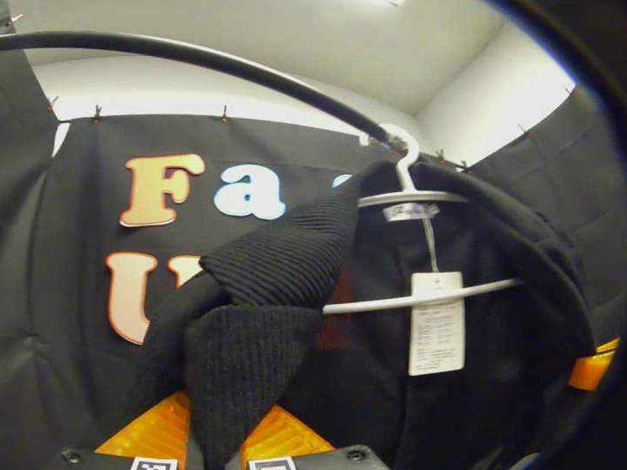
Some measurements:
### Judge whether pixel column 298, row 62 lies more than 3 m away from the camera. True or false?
false

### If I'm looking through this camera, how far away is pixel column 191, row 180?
0.87 m

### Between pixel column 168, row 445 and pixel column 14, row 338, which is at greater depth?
pixel column 14, row 338

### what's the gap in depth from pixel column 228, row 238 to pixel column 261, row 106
0.76 m

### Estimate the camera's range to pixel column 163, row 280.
0.68 m

